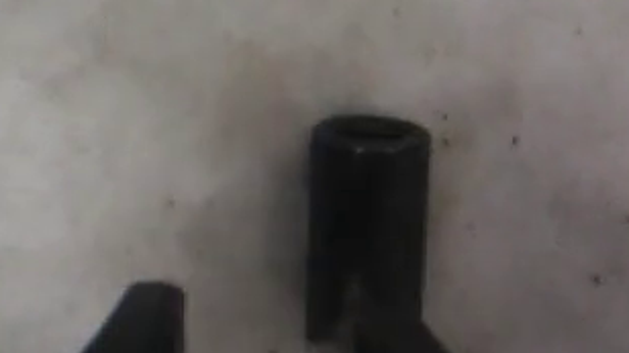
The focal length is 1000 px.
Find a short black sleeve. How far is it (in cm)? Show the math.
Location: (366, 217)
Endpoints: (309, 227), (426, 230)
Size in the image = √((426 - 309)² + (230 - 227)²) = 117 px
True size ≈ 1.7 cm
Depth = focal length · true size / size in the image = 1000 · 1.7 / 117 = 14.5 cm
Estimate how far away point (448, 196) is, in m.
0.161
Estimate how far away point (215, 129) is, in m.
0.154
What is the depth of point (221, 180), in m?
0.155
